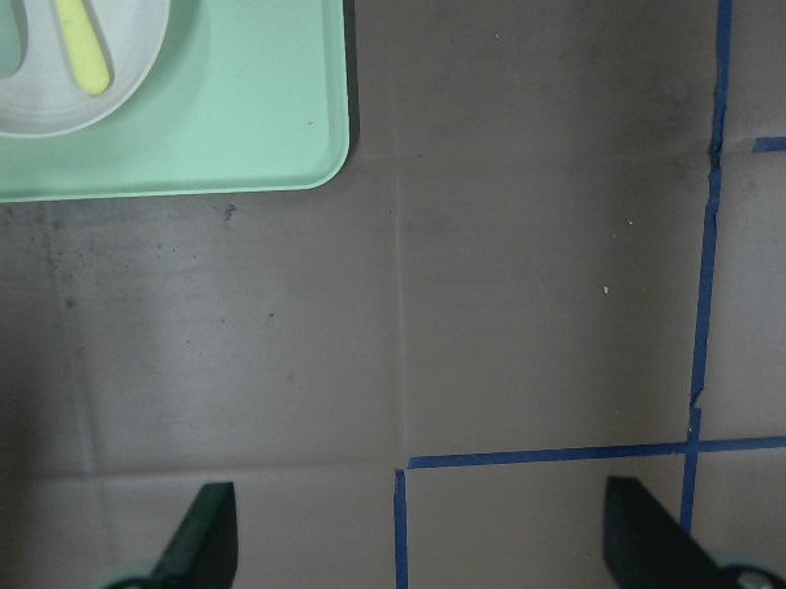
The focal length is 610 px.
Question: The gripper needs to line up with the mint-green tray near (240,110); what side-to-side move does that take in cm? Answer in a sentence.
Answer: To be in line with the mint-green tray, the fingertips should slide 10.5 centimeters to the left.

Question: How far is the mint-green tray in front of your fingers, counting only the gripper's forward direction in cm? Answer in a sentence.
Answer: To be level with the mint-green tray, the gripper must still advance 27.3 centimeters.

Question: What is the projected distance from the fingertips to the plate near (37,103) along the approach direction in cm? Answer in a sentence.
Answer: The approach-axis offset between the TCP and the plate near (37,103) is 26.6 centimeters.

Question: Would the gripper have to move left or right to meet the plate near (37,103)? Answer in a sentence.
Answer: The lateral correction needed for the plate near (37,103) is to the left.

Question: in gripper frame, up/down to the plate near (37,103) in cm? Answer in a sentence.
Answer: Measured in the wrist cam image, the plate near (37,103)'s vertical distance from the end effector's aim line is 15.0 centimeters up.

